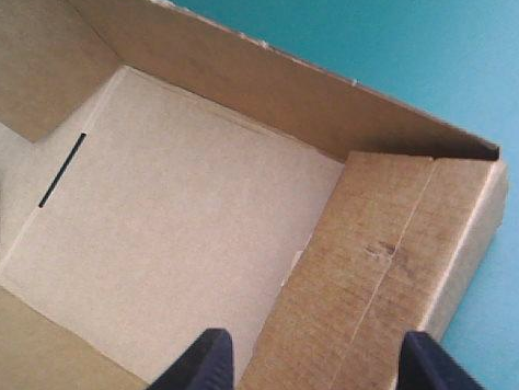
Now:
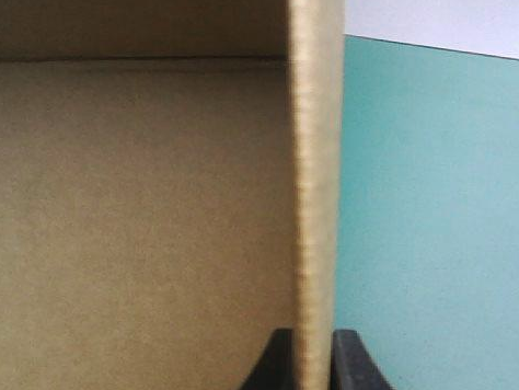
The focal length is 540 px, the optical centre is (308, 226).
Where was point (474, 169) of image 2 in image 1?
out of view
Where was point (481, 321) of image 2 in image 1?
[512, 174]
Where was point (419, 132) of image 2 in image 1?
out of view
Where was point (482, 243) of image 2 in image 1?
out of view
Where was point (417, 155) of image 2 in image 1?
out of view
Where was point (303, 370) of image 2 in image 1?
moved
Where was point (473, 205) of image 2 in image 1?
out of view
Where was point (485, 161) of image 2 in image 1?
out of view
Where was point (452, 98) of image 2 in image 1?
out of view
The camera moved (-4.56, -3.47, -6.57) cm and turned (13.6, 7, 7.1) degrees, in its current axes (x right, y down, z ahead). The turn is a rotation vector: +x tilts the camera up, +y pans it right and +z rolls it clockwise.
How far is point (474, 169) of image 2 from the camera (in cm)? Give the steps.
Match in image 1: out of view, so can't triangulate
Estimated depth ≈ 44.8 cm
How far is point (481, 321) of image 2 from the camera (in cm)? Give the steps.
Match in image 1: (512, 174)
Lens distortion: small
With the camera's turn undone = (512, 174) rotated by (-13.6, -7, -7.1) degrees = (440, 282)
Parallax in x = 440 − 481 = -41 px
Pixels from centre = 440 − 308 = 132 px
Depth = (focal length × move right − pixels from centre × move ahead) / parallax = (540 × (-4.56) − 132 × (-6.57)) / (-41) = (-2462.4 − (-867.24)) / (-41) = -1595.16 / (-41) = 38.9 cm
